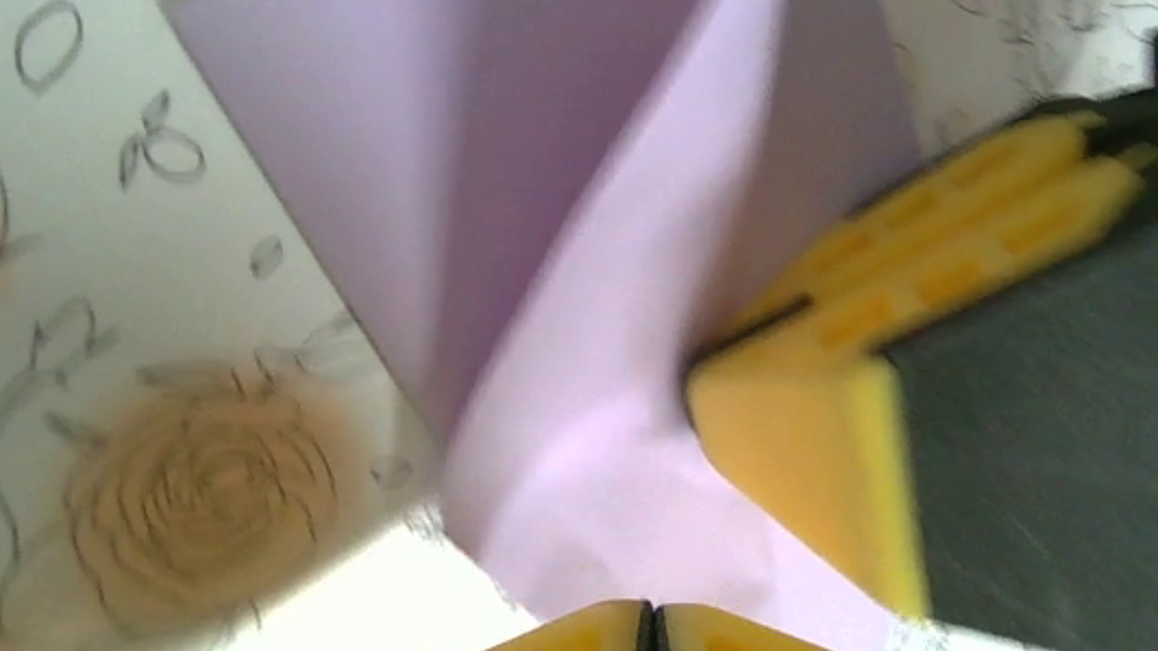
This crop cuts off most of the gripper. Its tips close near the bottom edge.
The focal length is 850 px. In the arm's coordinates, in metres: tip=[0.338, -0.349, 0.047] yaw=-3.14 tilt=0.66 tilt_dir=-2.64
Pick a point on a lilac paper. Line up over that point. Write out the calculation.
Lilac paper: pixel (556, 101)
Going straight down, the gripper lands at: (535, 553)
Gap right in the image ≈ 0.004 m
Gap up in the image ≈ 0.061 m
Image right, in the arm's axes = (cos(yaw), sin(yaw)) = (cos(-3.14), sin(-3.14)) = (-1.000, -0.002)
Image up, in the arm's axes = (-sin(yaw), cos(yaw)) = (0.002, -1.000)
Move = gap right * image right + gap up * image up = 0.004 * (-1.000, -0.002) + 0.061 * (0.002, -1.000) = (-0.004, -0.061) m
Goal = tip + move = (0.338, -0.349) + (-0.004, -0.061) = (0.334, -0.410) m
Distance to move = sqrt((-0.004)^2 + (-0.061)^2) = 0.061 m
Lined up before the move (within 0.02 m)? 0.061 >= 0.02, so no
